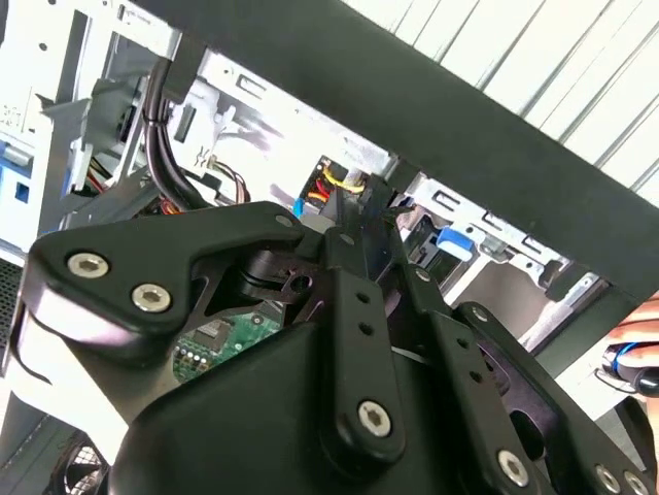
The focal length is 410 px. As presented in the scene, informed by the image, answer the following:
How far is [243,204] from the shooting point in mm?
110

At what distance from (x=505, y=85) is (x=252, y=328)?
0.307m

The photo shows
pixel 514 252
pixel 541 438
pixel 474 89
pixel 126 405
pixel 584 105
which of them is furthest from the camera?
pixel 584 105

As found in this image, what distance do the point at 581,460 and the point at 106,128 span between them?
12.93 inches

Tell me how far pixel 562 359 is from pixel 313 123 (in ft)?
0.543

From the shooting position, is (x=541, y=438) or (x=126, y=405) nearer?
(x=126, y=405)

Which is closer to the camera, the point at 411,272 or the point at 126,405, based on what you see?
the point at 126,405

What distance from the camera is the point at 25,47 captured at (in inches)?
6.32

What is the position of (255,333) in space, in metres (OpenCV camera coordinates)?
(-0.072, 0.088, 0.408)

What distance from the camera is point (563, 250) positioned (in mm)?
174

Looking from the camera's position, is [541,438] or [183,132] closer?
[541,438]

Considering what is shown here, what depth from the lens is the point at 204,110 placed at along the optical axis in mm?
269

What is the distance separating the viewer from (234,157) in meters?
0.344

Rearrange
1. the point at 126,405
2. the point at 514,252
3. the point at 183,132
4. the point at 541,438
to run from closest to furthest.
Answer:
the point at 126,405 < the point at 541,438 < the point at 514,252 < the point at 183,132

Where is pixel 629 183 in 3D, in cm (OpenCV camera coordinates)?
(25.1, -5.2, 33.6)

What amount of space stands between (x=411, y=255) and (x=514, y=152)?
7.1 cm

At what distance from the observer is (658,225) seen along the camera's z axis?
16.7 cm

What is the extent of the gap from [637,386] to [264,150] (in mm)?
402

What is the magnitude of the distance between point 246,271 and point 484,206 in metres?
0.107

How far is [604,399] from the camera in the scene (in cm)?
44.0

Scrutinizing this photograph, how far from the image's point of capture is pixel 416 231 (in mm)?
210

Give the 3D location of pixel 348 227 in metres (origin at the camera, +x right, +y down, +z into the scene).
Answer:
(0.006, -0.006, 0.130)

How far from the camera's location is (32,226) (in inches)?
6.45
